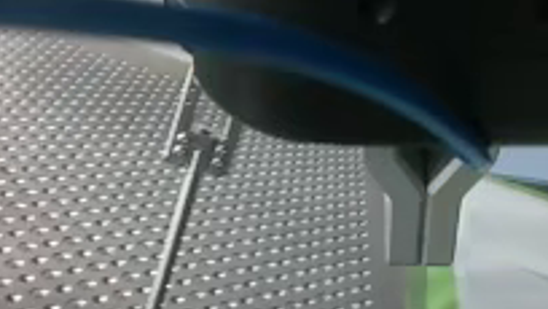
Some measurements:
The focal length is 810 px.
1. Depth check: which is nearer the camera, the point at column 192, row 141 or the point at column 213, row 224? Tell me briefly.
That would be the point at column 192, row 141.
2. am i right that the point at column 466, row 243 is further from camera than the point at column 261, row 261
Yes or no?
Yes.
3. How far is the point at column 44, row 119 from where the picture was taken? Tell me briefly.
Around 0.649 m.
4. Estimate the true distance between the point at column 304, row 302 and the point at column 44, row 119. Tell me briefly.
0.260 m
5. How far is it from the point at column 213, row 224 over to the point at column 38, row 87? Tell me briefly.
It comes to 0.218 m.
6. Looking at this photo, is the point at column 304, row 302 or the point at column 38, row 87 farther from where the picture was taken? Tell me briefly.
The point at column 38, row 87 is farther.
